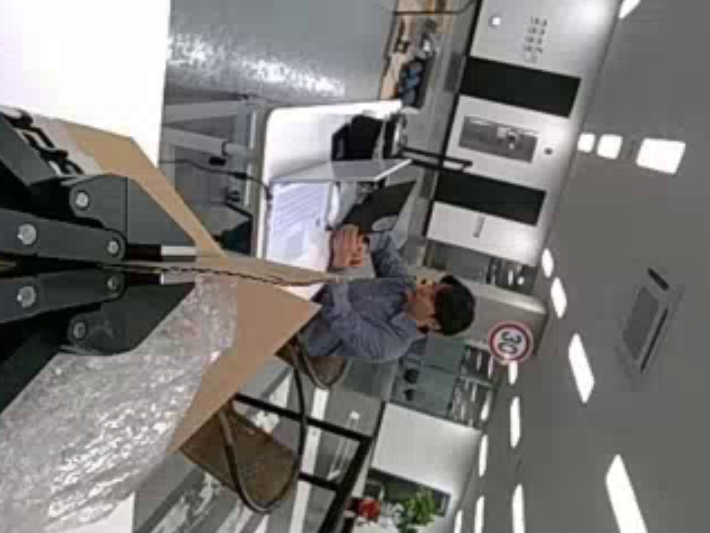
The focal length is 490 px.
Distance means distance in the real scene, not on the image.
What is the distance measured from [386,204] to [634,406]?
3274mm

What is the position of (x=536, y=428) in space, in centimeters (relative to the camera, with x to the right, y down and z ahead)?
(254.3, 227.7, 660.3)

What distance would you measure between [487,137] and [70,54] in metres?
9.976

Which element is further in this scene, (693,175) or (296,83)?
(693,175)

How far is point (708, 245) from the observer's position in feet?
10.432

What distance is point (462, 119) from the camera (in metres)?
9.726

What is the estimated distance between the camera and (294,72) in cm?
273.6

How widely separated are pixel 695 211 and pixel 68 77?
419.9 cm

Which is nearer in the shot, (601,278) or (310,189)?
(310,189)

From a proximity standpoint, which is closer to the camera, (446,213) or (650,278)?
(650,278)

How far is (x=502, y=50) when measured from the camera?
29.903ft

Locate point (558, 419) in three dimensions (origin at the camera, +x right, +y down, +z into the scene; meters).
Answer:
(2.468, 1.860, 5.684)

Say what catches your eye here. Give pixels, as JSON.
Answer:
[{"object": "bubble wrap", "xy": [92, 424]}]

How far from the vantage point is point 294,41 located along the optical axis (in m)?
2.659

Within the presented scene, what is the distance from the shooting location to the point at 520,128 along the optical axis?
9.367 meters

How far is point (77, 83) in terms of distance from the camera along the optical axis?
16.83 inches

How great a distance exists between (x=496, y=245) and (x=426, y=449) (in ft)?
16.145

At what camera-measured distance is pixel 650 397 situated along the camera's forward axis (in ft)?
11.388
